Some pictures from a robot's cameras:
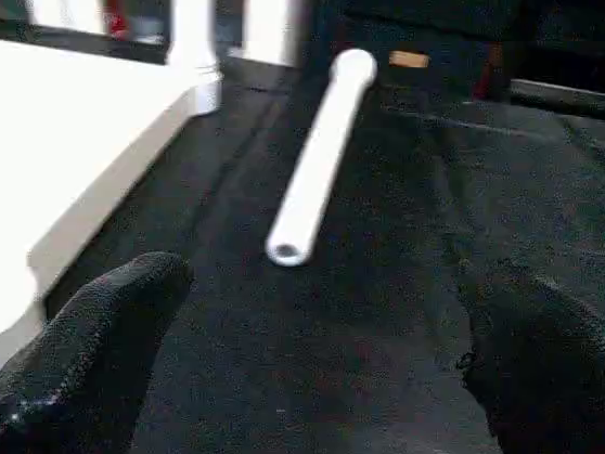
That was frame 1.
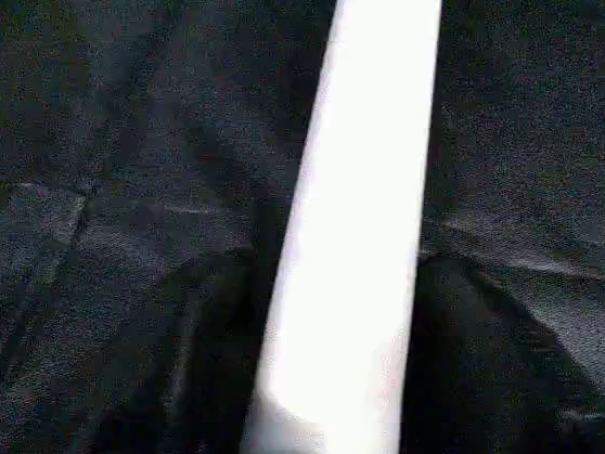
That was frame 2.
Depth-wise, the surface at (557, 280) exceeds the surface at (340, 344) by 1.5 inches.
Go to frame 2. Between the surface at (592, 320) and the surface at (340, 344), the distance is 2.9 inches.
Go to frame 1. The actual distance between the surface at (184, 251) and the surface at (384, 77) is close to 22.7 inches.
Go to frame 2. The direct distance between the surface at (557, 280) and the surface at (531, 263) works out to 0.3 inches.
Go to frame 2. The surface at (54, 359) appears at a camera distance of 4.2 inches.
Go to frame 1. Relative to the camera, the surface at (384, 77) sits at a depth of 29.9 inches.
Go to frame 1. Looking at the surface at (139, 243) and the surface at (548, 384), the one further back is the surface at (139, 243).
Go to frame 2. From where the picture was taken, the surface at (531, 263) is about 4.7 inches away.
